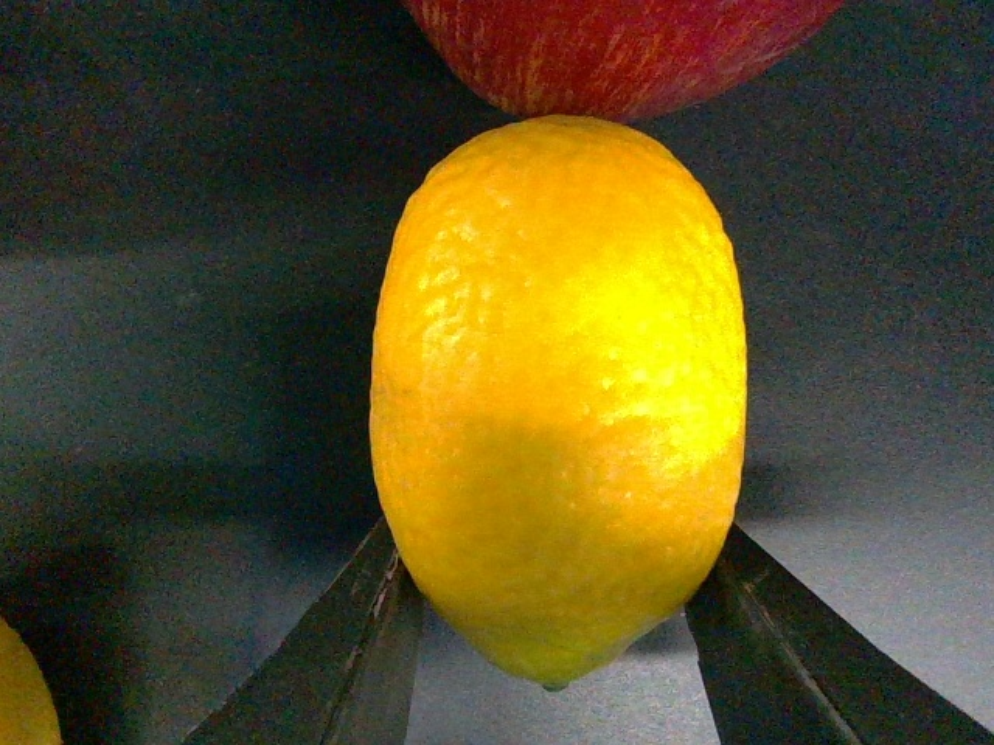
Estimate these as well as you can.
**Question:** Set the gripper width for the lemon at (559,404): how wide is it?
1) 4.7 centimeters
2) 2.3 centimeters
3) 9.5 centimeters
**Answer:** 1

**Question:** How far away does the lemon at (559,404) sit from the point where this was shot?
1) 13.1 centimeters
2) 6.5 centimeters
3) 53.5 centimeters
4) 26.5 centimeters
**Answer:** 2

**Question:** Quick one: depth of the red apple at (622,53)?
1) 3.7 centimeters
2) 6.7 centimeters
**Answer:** 2

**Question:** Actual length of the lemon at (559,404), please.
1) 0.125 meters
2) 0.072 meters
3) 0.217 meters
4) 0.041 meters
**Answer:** 2

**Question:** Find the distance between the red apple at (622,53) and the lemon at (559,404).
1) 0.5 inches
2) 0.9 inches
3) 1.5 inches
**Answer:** 3

